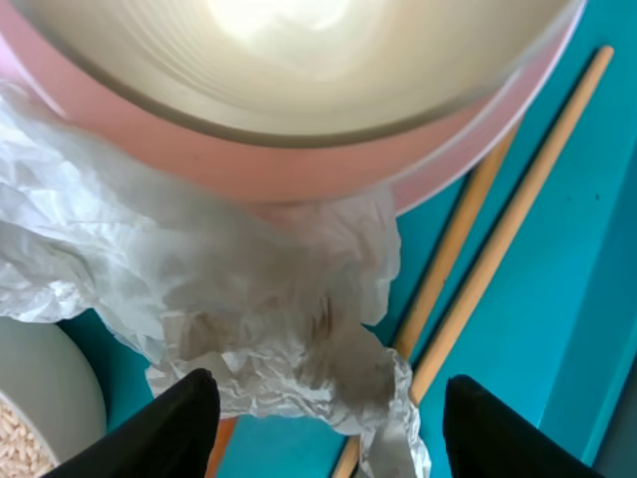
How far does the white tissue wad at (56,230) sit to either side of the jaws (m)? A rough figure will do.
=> 0.06 to the left
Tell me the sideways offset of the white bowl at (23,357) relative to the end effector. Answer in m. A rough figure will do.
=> 0.09 to the left
